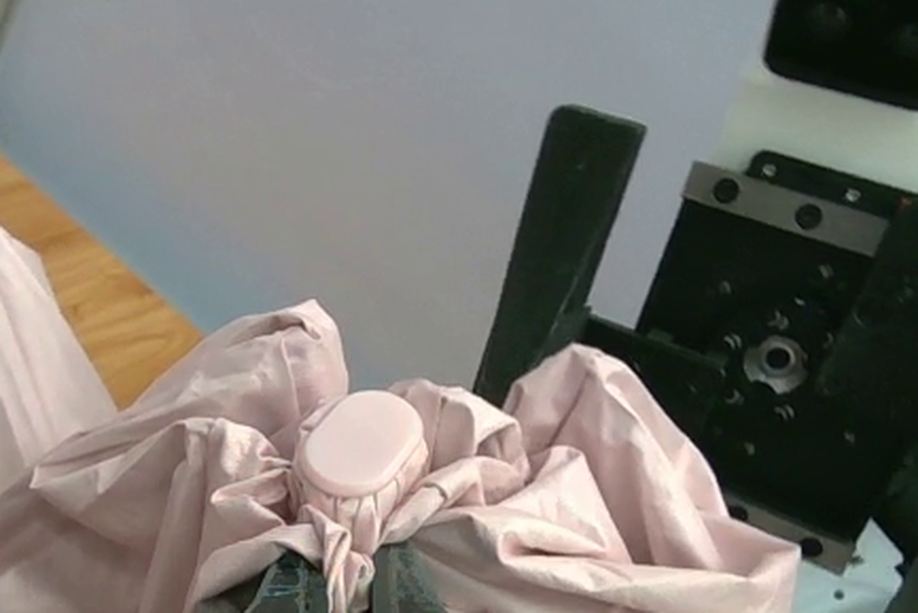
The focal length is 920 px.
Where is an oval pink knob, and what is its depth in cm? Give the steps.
Position in the image: (365, 440)
Endpoints: (324, 414), (397, 477)
Apparent size = sqrt((397 - 324)**2 + (477 - 414)**2) = 96 px
True size ~ 1.5 cm
Distance from the camera = focal length * true size / apparent size = 920 * 1.5 / 96 = 14.4 cm
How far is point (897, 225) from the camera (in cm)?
20.2
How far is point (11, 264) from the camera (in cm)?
21.3
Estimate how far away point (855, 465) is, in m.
0.23
